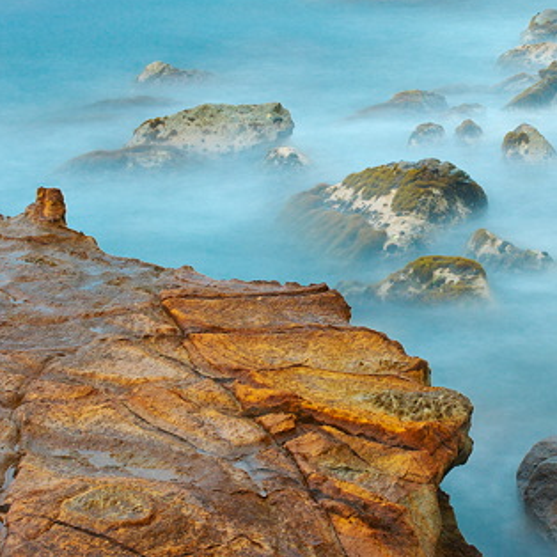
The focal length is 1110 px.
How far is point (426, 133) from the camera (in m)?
11.250
